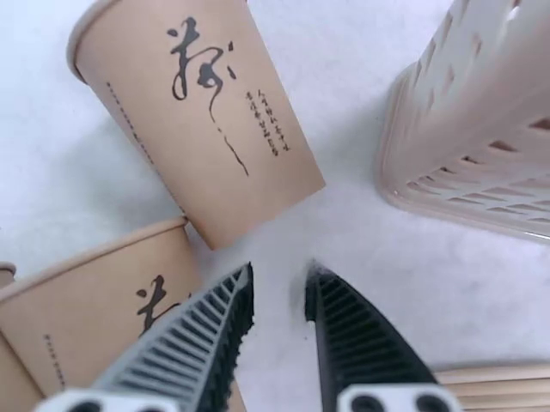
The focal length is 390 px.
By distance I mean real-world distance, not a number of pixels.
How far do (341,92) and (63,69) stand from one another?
13.6 centimetres

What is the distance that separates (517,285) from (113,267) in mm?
165

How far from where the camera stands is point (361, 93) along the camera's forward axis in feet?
0.606

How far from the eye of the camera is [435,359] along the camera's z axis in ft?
0.562

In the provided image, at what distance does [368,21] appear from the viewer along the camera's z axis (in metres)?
0.187

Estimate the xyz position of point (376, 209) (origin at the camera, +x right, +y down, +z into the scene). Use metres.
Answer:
(0.051, 0.003, 0.179)

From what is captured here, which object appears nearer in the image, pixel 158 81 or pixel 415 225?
pixel 158 81

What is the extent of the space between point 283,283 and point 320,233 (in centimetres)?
2.9

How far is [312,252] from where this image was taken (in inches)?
7.07

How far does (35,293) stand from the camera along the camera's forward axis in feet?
0.357

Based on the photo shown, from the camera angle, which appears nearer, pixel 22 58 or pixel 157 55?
pixel 157 55

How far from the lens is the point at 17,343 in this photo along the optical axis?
116 mm

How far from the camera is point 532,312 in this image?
0.555ft

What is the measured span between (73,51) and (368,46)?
5.02 inches

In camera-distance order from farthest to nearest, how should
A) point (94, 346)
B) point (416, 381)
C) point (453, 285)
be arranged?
1. point (453, 285)
2. point (94, 346)
3. point (416, 381)

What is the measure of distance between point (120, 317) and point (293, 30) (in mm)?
148

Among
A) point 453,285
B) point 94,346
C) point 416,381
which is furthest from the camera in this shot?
point 453,285

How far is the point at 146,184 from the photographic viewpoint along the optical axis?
0.614 feet

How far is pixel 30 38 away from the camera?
194 millimetres

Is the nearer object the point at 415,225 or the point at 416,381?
the point at 416,381

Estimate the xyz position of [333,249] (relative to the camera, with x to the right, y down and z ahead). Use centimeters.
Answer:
(3.1, 2.2, 17.9)

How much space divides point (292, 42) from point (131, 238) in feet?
0.406

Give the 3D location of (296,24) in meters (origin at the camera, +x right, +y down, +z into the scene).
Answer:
(0.015, -0.085, 0.189)
